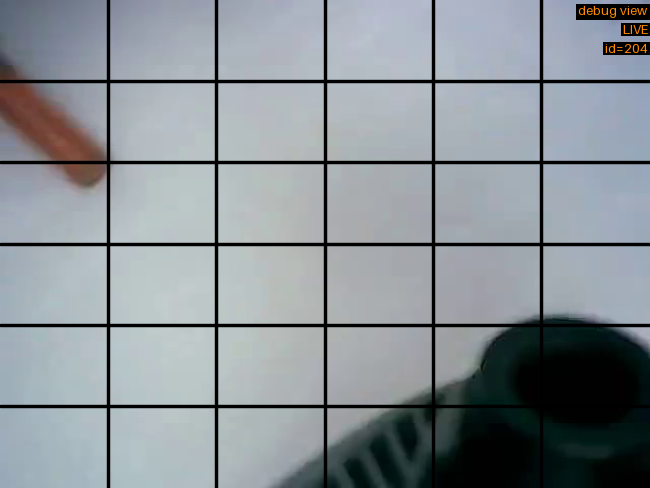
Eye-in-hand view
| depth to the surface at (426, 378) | 9.3 cm. |
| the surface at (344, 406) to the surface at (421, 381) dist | 1.6 cm. |
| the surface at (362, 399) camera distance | 9.1 cm. |
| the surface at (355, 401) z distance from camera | 9.0 cm. |
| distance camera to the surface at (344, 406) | 9.0 cm. |
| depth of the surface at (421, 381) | 9.3 cm. |
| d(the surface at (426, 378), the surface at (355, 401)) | 1.5 cm. |
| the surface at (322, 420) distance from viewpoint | 8.8 cm. |
